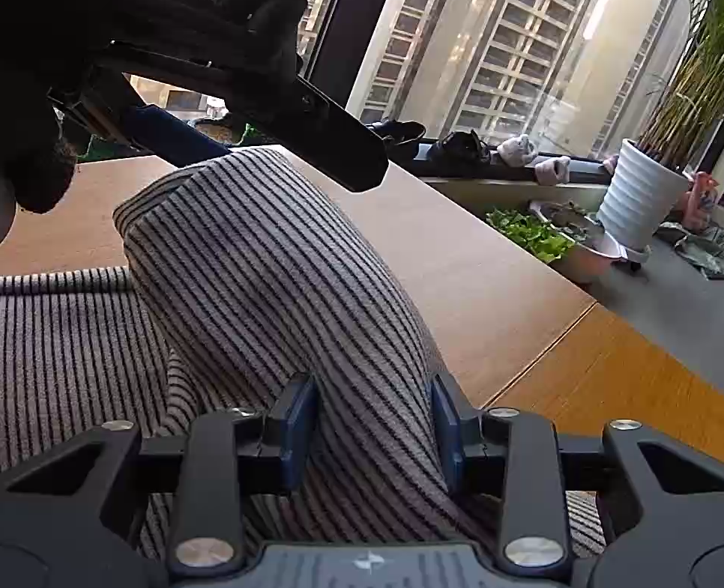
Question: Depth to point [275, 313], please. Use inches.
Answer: 5.8

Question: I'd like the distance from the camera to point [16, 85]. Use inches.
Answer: 4.1

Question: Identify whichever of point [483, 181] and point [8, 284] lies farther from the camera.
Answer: point [483, 181]

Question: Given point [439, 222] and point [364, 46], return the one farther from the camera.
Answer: point [364, 46]

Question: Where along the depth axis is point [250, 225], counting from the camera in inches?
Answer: 6.4

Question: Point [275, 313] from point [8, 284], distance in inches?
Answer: 5.9

